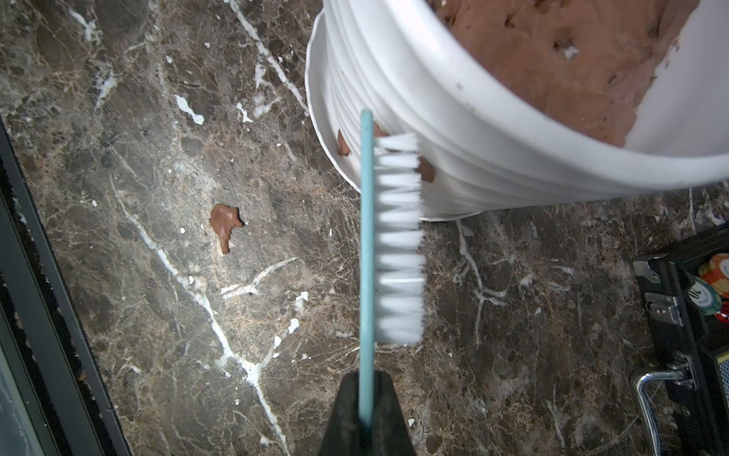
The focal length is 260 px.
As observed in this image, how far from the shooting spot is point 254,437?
22.3cm

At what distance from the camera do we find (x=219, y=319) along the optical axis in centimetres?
22.3

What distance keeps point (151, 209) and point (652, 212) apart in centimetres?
47.7

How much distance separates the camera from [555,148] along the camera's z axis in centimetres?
6.5

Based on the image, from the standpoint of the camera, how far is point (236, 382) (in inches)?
8.77

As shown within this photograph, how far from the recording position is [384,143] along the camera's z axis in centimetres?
8.6

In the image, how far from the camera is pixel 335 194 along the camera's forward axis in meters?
0.24

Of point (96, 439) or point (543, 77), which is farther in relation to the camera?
point (96, 439)

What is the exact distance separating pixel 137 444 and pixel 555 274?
0.40m

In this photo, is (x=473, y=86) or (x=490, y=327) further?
(x=490, y=327)

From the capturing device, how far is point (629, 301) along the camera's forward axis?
10.29 inches

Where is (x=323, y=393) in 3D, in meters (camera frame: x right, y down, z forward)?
(-0.037, 0.138, 0.229)

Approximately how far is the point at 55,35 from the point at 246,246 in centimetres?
22.6

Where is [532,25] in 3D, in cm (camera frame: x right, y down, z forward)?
(7.7, -8.6, 12.1)

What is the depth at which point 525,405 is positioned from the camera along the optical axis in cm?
24.7

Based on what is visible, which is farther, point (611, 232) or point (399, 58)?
point (611, 232)

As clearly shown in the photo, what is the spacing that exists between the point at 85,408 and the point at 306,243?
0.729ft

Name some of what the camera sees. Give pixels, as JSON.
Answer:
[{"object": "brush", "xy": [398, 237]}, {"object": "dried mud", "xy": [427, 171]}]
